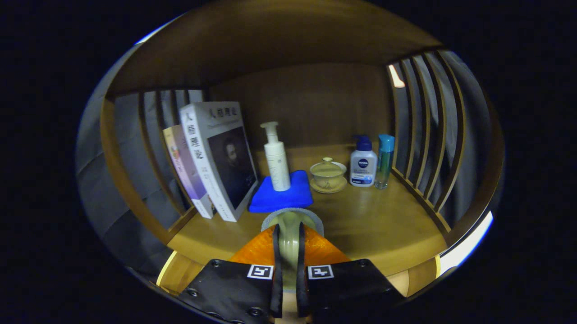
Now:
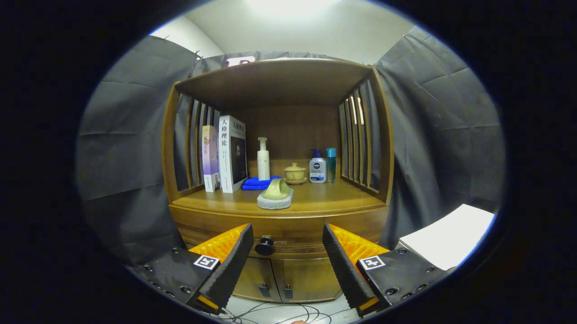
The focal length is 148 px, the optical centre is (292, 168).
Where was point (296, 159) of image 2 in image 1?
[328, 146]
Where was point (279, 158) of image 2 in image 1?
[301, 145]
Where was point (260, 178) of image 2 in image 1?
[276, 186]
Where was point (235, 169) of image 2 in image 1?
[234, 181]
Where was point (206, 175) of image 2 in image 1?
[194, 200]
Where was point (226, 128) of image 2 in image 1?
[193, 128]
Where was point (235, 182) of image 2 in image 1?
[237, 205]
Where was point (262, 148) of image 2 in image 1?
[272, 140]
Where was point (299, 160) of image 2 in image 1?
[332, 148]
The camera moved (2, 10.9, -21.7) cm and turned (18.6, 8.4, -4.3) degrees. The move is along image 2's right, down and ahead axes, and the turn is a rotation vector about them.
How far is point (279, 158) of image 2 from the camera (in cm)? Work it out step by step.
In image 1: (301, 145)
Lens distortion: small
Without the rotation = (301, 145) rotated by (-18.6, -8.4, 4.3) degrees = (279, 193)
Shift in y = 193 − 158 = 35 px
Pixels from centre = 193 − 168 = 25 px
Depth = (focal length × move down − pixels from centre × move ahead) ÷ shift = (148 × 10.9 − 25 × (-21.7)) ÷ 35 = (1613.2 − (-542.5)) ÷ 35 = 2155.7 ÷ 35 = 61.6 cm
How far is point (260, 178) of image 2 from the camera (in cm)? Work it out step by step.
In image 1: (276, 186)
Lens distortion: small
Without the rotation = (276, 186) rotated by (-18.6, -8.4, 4.3) degrees = (247, 238)
Shift in y = 238 − 178 = 60 px
Pixels from centre = 238 − 168 = 70 px
Depth = (focal length × move down − pixels from centre × move ahead) ÷ shift = (148 × 10.9 − 70 × (-21.7)) ÷ 60 = (1613.2 − (-1519)) ÷ 60 = 3132.2 ÷ 60 = 52.2 cm
